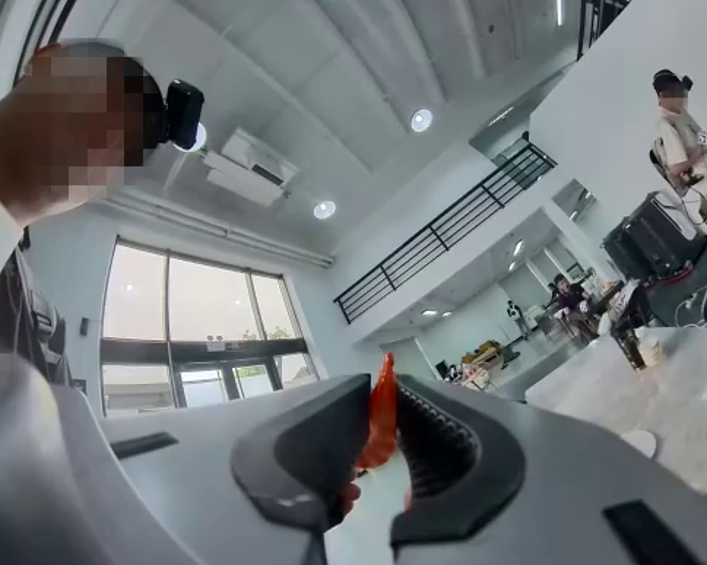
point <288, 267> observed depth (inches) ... 207.9
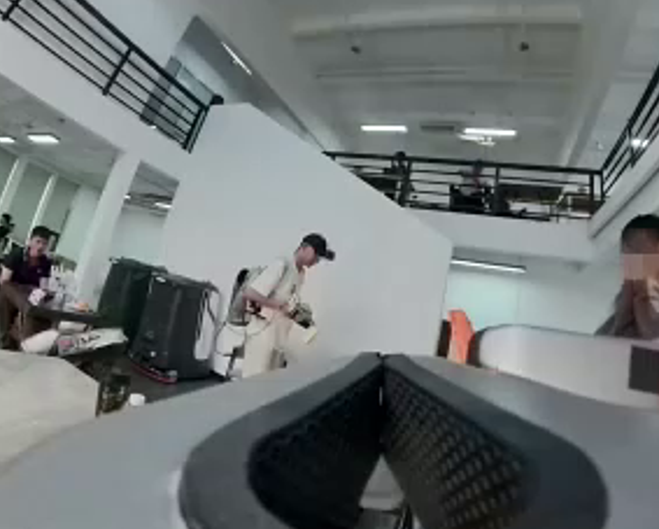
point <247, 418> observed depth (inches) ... 3.1
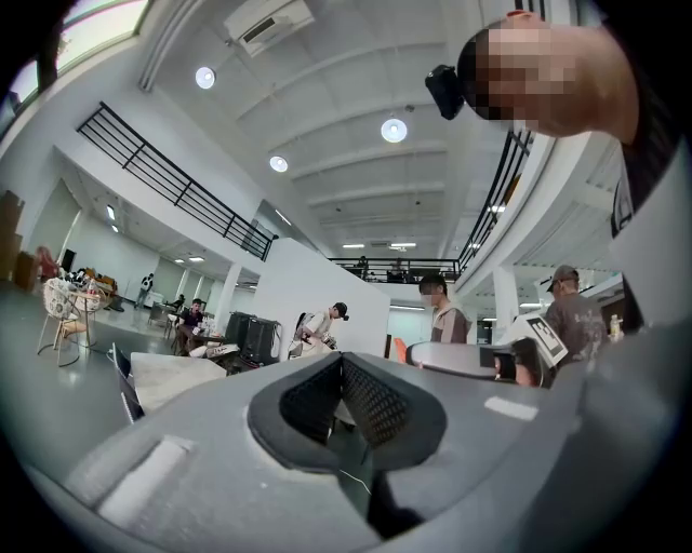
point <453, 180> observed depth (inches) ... 150.5
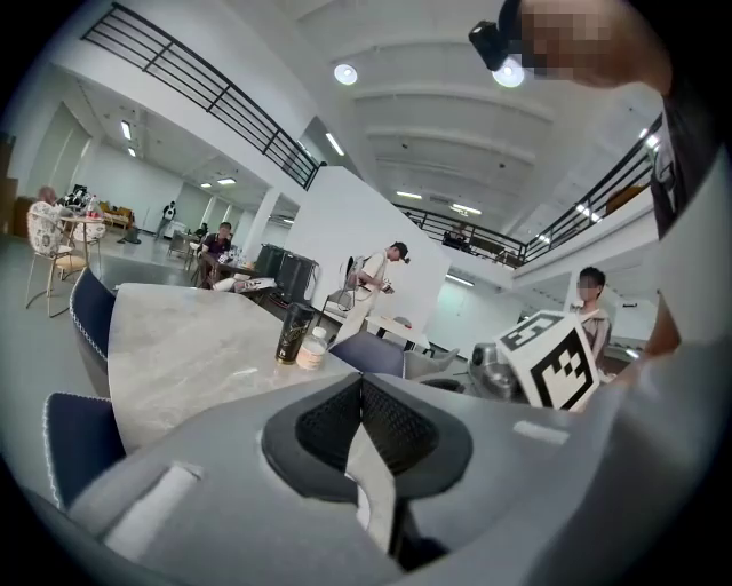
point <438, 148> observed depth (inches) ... 158.1
